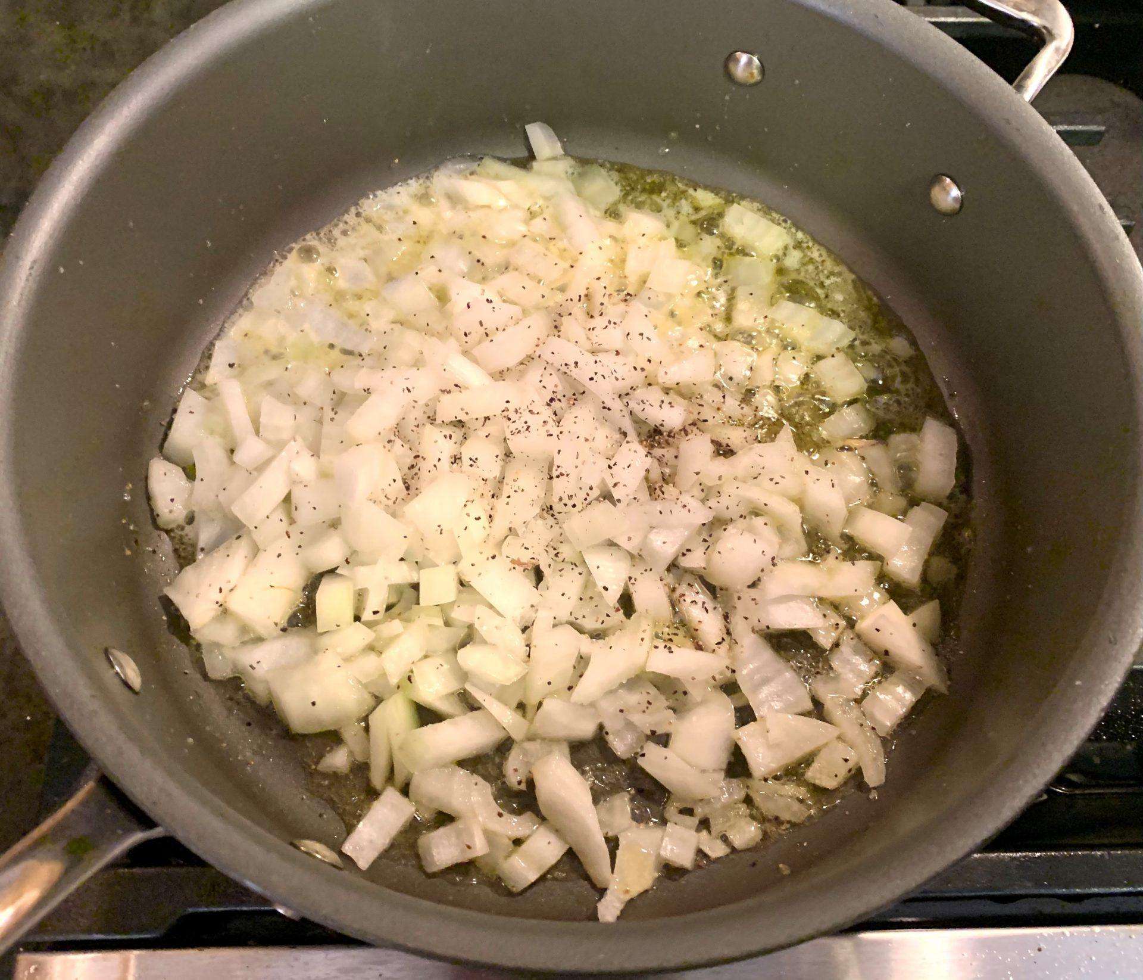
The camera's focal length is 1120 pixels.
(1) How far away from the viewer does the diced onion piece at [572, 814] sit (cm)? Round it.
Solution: 26 centimeters
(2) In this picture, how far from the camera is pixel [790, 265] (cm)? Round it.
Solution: 34 centimeters
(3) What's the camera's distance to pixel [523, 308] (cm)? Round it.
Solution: 32 centimeters
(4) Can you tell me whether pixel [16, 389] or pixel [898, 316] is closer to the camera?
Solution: Pixel [16, 389]
